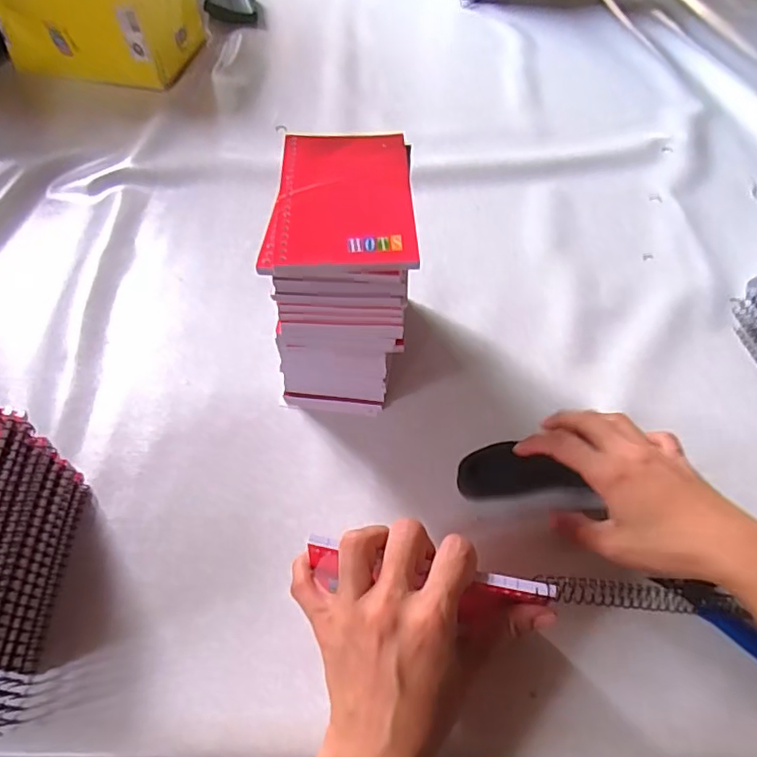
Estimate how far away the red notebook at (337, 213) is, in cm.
34.9
